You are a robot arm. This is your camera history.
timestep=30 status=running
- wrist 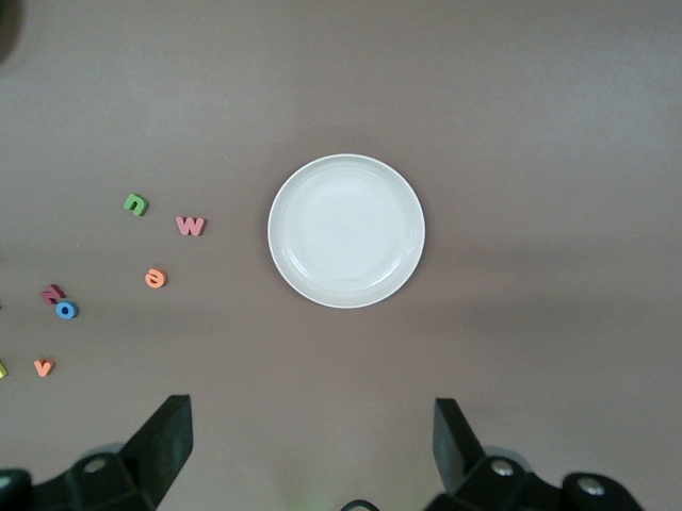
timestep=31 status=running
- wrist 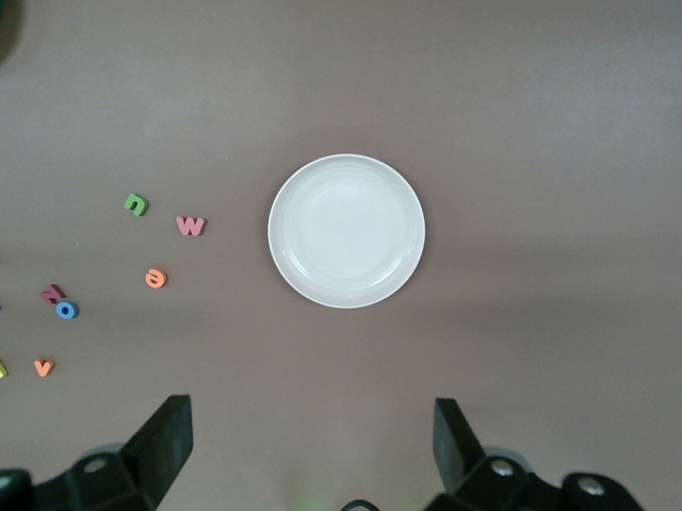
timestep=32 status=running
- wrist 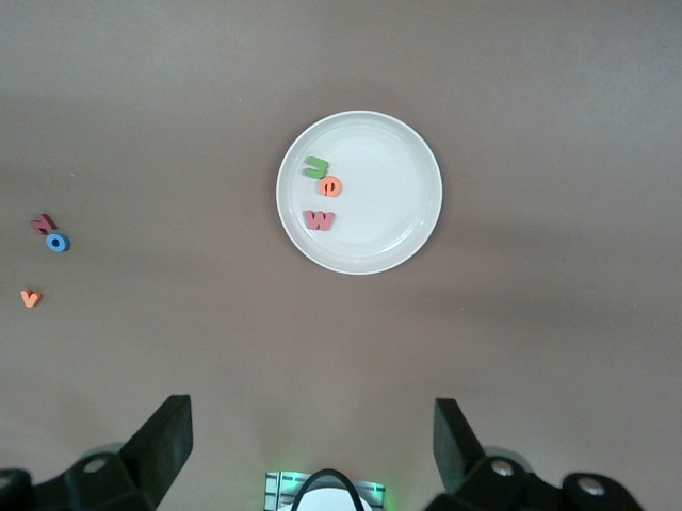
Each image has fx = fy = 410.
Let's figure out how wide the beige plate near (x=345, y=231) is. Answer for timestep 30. 0.199 metres
